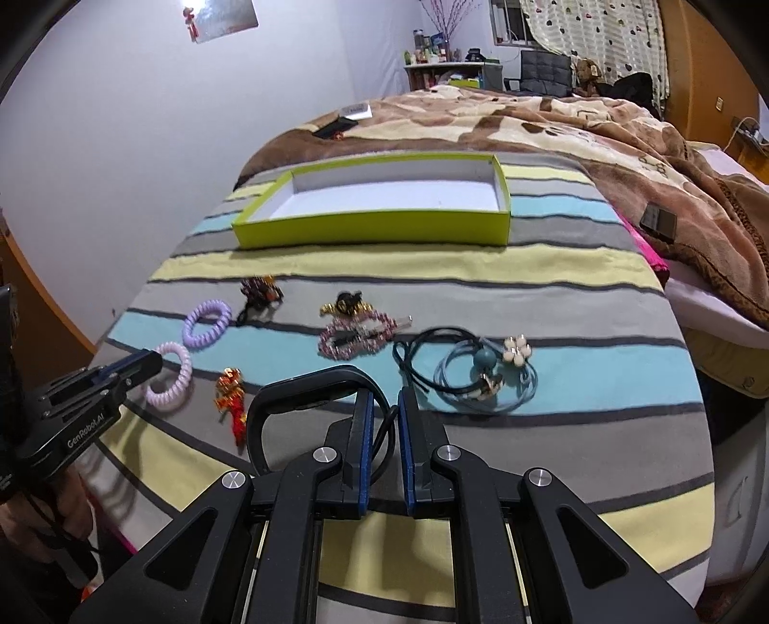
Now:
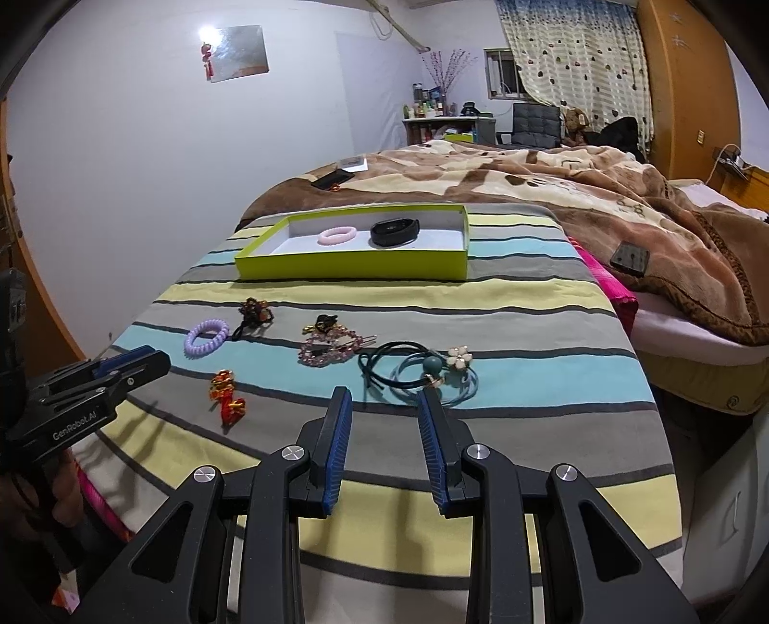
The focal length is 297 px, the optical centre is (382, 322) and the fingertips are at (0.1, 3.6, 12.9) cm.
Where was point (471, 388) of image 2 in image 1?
[530, 389]
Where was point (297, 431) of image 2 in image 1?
[323, 432]
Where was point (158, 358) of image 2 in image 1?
[152, 358]
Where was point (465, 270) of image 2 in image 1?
[507, 232]
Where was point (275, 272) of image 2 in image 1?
[280, 237]
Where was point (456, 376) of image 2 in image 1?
[512, 372]
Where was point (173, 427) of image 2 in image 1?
[180, 445]
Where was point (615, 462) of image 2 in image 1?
[668, 473]
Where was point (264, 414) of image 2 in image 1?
[283, 427]
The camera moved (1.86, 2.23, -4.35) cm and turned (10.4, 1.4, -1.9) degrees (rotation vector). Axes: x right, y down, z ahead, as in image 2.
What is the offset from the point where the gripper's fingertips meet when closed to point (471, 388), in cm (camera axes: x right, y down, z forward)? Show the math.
Match in image 1: (530, 389)
Lens distortion: significant, but it mostly cancels in the depth
With the camera's turn undone = (530, 389) rotated by (-10.4, -1.4, 1.9) degrees = (526, 453)
Shift in y = 453 - 388 = 65 px
Pixels from centre = 453 - 322 = 131 px
Depth = (focal length * move down - pixels from centre * move ahead) / shift = (297 * 2.23 - 131 * (-4.35)) / 65 = (662.31 - (-569.85)) / 65 = 1232.16 / 65 = 19.0 cm
Right of the camera ≈ 6.0 cm
Down from the camera ≈ 4.4 cm
Offset = (right, down, depth) - fingertips = (6.0, 4.4, 19.0) - (0.1, 3.6, 12.9) = (5.9, 0.8, 6.1) cm
If I closed now, would that point be between the fingertips? no
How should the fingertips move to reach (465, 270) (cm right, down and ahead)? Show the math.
Match in image 1: (507, 232)
Lens distortion: too large to triangulate
Depth by eye ≈ 27.7 cm
Right of the camera ≈ 8.1 cm
Down from the camera ≈ -5.1 cm
Offset = (right, down, depth) - fingertips = (8.1, -5.1, 27.7) - (0.1, 3.6, 12.9) = (8.0, -8.7, 14.8) cm
If I closed now, would that point be between the fingertips? no
